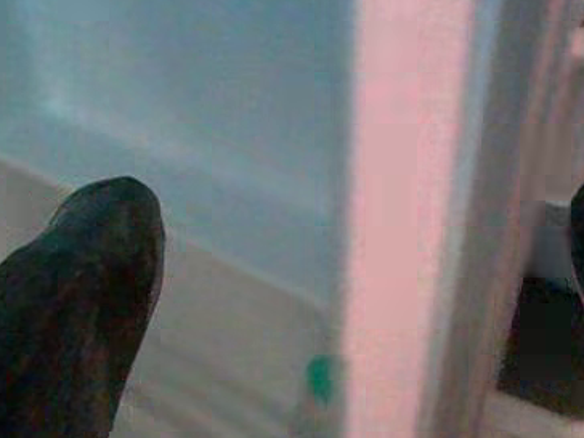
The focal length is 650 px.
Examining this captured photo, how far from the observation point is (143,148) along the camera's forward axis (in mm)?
442

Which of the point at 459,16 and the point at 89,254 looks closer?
the point at 89,254

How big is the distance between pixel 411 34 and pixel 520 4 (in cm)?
3.8

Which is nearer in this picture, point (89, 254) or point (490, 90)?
point (89, 254)

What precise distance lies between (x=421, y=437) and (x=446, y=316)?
89mm

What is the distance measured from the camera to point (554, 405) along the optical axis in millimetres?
556

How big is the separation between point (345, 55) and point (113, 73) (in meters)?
0.254

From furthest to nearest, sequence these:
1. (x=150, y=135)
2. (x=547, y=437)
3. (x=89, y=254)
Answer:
1. (x=547, y=437)
2. (x=150, y=135)
3. (x=89, y=254)

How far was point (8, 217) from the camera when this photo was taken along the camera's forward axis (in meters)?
0.505

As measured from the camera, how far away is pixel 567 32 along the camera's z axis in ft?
0.747

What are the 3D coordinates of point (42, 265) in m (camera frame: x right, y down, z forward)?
(-0.028, 0.005, 0.074)

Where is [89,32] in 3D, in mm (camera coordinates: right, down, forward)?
(-131, -120, 418)

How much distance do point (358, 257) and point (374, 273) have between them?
1.4cm

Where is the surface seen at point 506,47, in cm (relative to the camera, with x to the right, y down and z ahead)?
(7.6, -6.1, 22.5)

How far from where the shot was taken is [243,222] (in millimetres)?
385

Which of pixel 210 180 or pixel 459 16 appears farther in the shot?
pixel 210 180

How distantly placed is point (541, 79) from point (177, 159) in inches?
10.02

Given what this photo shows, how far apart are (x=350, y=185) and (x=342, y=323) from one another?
7.1cm

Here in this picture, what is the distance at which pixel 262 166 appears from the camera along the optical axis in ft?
1.234

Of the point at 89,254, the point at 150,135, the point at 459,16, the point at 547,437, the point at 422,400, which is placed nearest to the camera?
the point at 89,254

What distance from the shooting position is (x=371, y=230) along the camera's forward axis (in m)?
0.258

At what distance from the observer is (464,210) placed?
0.270 m

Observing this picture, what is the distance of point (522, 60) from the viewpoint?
0.744 ft
